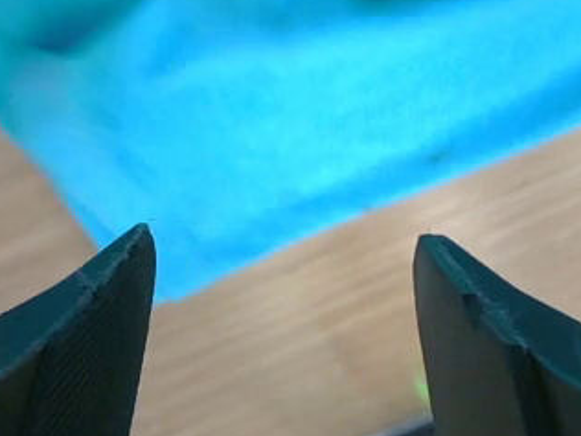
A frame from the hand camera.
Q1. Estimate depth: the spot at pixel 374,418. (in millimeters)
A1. The spot at pixel 374,418 sits about 378 millimeters away.

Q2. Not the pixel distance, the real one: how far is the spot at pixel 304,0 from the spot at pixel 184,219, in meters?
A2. 0.086 meters

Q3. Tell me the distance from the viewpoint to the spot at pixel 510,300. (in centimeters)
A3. Looks like 10.4 centimeters.

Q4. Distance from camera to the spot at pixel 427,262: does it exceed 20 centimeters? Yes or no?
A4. no

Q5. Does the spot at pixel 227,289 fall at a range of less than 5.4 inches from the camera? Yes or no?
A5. no

